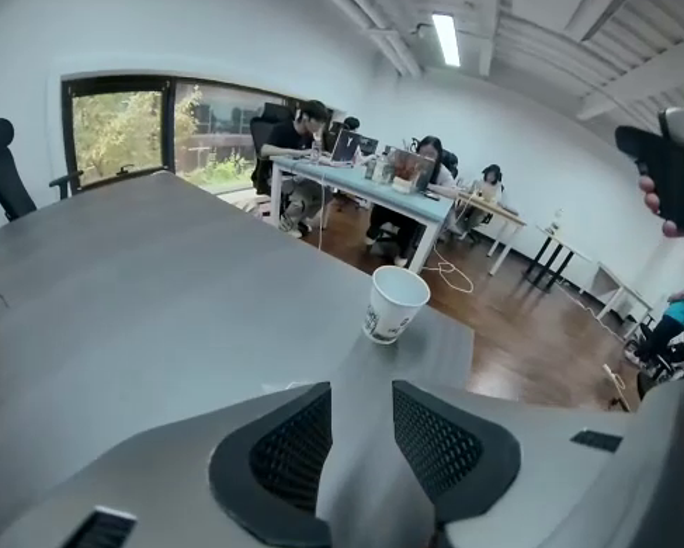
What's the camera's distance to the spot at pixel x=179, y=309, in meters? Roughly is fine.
0.25 meters from the camera.
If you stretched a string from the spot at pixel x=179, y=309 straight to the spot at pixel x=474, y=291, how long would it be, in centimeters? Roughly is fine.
I'd say 228 centimeters.
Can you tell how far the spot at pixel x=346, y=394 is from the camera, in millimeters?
The camera is 211 millimeters from the spot at pixel x=346, y=394.
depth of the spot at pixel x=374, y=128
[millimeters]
Roughly 3580 millimeters from the viewpoint.
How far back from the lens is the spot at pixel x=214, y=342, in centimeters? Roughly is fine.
Somewhere near 23 centimeters.
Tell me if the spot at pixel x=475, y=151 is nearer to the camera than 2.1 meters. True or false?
False
